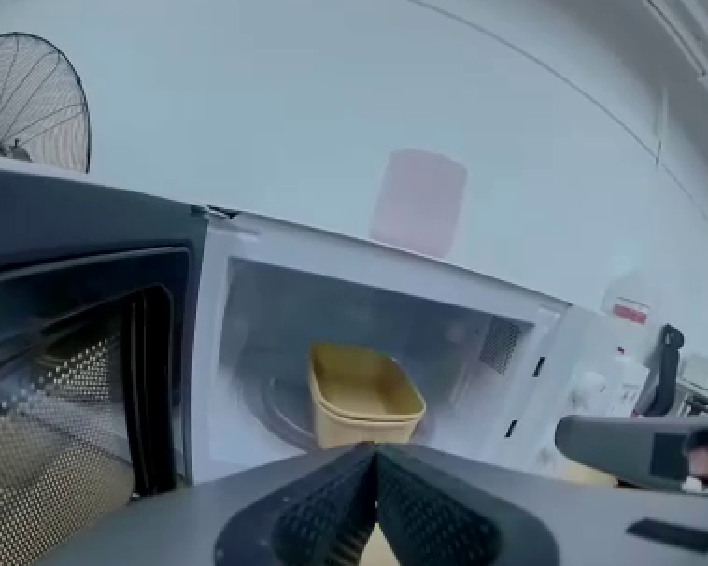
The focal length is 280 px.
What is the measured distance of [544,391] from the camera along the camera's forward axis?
26.0 centimetres

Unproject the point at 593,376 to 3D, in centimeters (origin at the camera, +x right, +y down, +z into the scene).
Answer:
(26.5, 10.2, 24.2)

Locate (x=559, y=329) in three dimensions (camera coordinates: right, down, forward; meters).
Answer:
(0.224, 0.049, 0.261)

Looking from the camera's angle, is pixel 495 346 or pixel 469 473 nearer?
pixel 469 473

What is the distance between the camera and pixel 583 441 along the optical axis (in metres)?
0.129

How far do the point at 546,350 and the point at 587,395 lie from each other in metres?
0.072

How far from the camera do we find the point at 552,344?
266 millimetres

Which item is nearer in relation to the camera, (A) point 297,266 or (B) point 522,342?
(A) point 297,266

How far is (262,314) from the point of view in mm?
466

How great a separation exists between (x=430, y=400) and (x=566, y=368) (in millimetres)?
207

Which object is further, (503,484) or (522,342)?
(522,342)

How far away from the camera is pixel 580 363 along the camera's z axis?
0.809 feet

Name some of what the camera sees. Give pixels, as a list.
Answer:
- yellow food container (359, 393)

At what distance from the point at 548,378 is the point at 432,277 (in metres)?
0.188

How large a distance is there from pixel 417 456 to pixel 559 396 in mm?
263

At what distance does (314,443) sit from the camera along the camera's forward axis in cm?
27.7

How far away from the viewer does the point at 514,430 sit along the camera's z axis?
11.04 inches

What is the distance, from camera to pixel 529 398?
0.276 m
